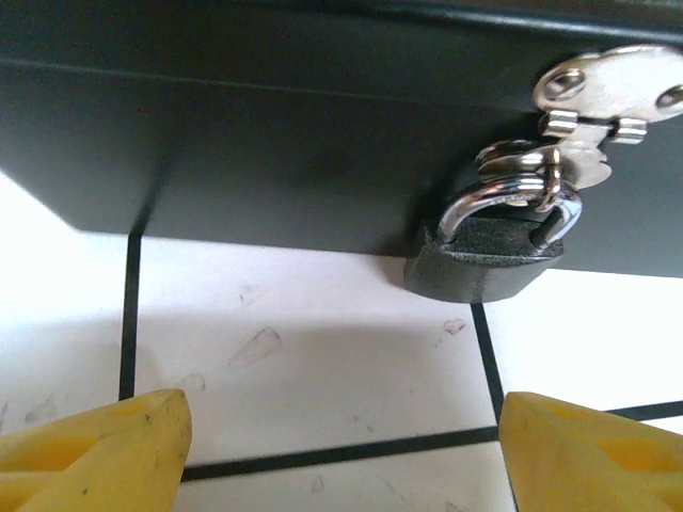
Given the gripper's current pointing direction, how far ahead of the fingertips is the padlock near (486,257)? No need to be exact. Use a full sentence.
Looking down the gripper's axis, the fingertips are behind the padlock near (486,257) by 2 centimetres.

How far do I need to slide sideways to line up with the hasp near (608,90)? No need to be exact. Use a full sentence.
Lining my fingers up with the hasp near (608,90) takes a sideways move of 4 centimetres to the right.

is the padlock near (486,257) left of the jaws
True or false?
False

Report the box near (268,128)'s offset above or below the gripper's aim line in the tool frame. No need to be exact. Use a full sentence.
The up/down move of the end effector in its own frame that lines it up with the box near (268,128) is 6 centimetres up.

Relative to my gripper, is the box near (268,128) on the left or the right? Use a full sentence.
Relative to my fingers, the box near (268,128) is on my left.

